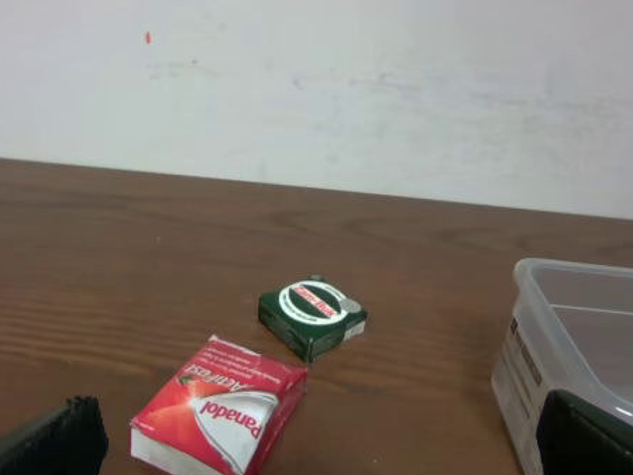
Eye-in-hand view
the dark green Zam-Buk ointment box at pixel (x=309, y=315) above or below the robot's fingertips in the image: above
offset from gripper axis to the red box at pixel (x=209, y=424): 5.4 centimetres left, then 11.8 centimetres down
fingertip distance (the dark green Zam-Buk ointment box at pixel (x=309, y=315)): 25.3 centimetres
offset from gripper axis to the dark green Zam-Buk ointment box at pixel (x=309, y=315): 0.1 centimetres left, then 12.1 centimetres down
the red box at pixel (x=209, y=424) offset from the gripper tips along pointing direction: 11.0 centimetres
